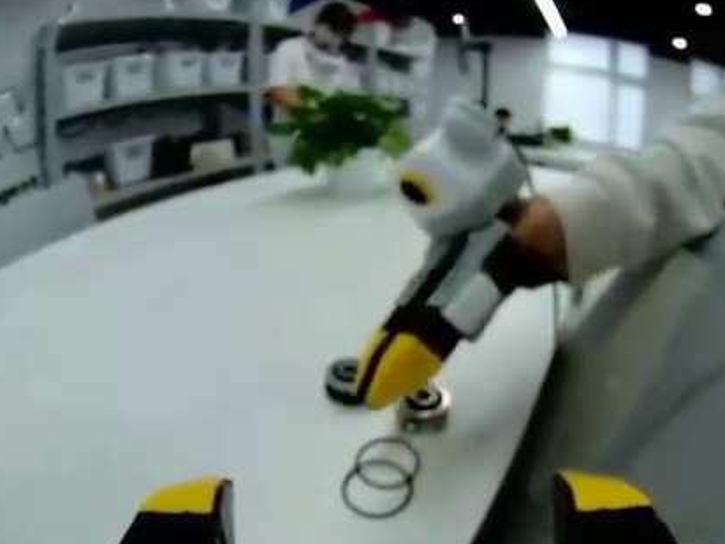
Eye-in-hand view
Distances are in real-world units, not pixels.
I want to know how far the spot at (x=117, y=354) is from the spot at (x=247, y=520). 262 millimetres
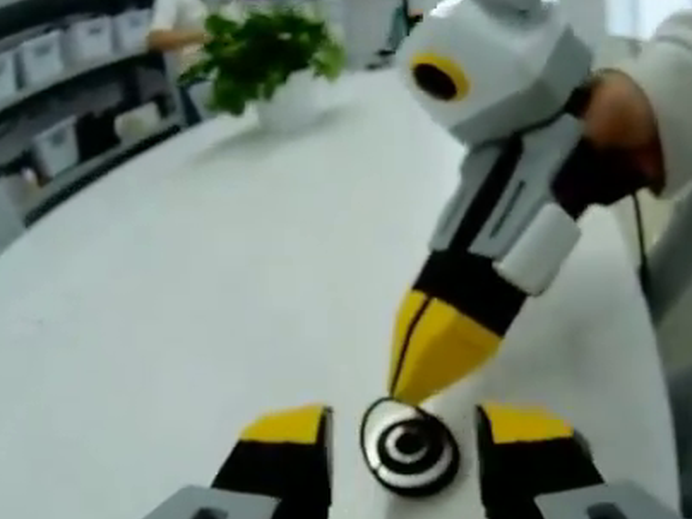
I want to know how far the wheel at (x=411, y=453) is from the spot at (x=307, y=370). 96 millimetres
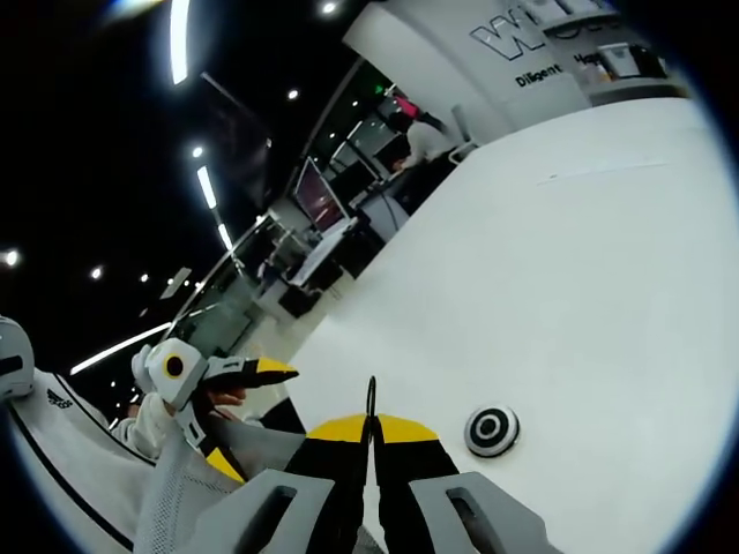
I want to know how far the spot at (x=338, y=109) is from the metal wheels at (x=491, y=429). 4421 millimetres
